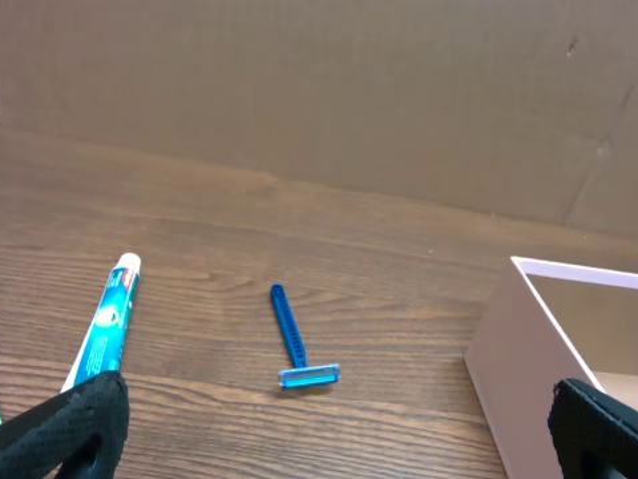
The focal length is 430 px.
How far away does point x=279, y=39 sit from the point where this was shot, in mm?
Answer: Depth: 526mm.
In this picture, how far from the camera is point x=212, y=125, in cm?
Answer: Estimated at 58.7cm.
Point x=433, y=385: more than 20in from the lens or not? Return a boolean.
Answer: false
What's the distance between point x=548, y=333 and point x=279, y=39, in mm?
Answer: I get 448mm.
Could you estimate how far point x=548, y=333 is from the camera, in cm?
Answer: The camera is 24.5cm from point x=548, y=333.
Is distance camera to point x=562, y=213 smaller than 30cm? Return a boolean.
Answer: false
